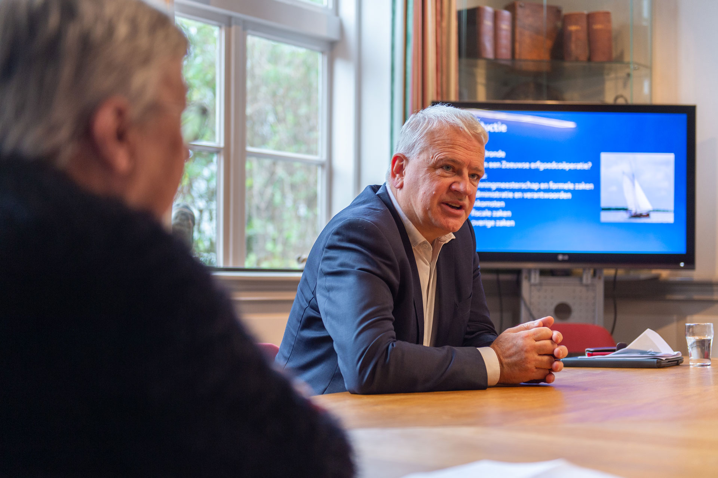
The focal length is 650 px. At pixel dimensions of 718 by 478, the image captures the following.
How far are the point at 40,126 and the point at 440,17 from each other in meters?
3.29

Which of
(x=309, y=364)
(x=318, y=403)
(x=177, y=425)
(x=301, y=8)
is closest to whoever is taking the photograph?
(x=177, y=425)

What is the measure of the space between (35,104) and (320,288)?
1.09 m

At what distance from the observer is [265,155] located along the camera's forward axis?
11.3ft

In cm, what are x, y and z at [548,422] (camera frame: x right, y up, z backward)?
(28, -27, -95)

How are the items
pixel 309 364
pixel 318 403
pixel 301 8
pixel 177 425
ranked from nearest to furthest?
1. pixel 177 425
2. pixel 318 403
3. pixel 309 364
4. pixel 301 8

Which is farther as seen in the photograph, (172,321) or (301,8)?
(301,8)

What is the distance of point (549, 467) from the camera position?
25.8 inches

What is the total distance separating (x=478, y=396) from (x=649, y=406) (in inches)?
11.6

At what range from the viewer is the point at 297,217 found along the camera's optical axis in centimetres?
360

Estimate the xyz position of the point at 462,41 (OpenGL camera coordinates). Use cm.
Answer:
(57, 109, -360)

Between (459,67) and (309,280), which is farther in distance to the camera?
(459,67)

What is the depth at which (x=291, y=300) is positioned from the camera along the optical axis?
320 cm

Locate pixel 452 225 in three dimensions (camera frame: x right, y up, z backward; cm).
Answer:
(26, 4, -184)

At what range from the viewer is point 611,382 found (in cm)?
143

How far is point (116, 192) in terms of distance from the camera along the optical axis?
535mm

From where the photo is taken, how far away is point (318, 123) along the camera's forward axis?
3.73 metres

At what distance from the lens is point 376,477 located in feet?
2.15

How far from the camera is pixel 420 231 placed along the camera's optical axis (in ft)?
6.16

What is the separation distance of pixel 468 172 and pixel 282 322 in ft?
5.06

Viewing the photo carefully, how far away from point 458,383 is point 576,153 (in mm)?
2360

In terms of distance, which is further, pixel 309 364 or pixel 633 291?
pixel 633 291

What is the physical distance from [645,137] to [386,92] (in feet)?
4.48
